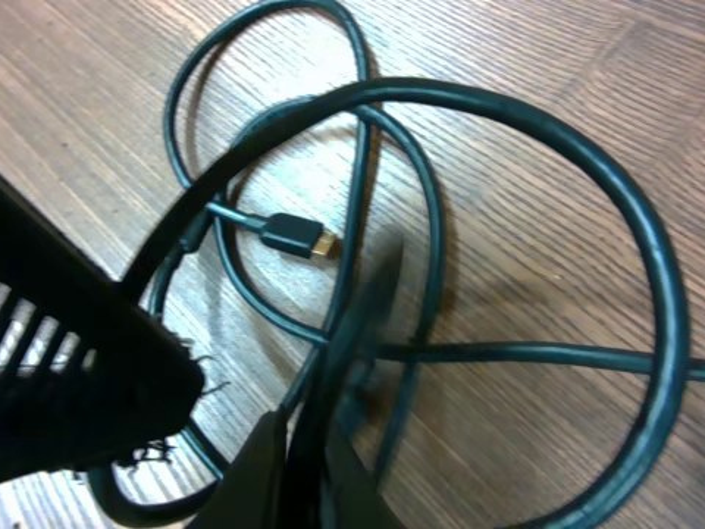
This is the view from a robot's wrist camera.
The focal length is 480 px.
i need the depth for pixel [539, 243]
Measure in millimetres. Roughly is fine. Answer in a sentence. Relative to the camera, pixel [539, 243] sits at a depth of 164 mm.
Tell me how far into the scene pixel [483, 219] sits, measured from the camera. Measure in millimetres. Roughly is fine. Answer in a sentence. The range from the camera to pixel [483, 219] is 170 mm.
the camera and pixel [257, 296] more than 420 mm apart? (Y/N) N
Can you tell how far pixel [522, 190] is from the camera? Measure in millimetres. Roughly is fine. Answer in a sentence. Pixel [522, 190] is at a depth of 168 mm.
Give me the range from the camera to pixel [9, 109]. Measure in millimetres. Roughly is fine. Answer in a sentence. From where the picture was taken, pixel [9, 109] is about 253 mm away.
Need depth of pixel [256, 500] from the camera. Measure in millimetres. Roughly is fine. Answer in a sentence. Measured from the camera, pixel [256, 500] is 60 mm away.
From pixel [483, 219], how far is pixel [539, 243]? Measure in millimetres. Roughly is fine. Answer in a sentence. The direct distance between pixel [483, 219] and pixel [539, 243] works out to 19 mm.
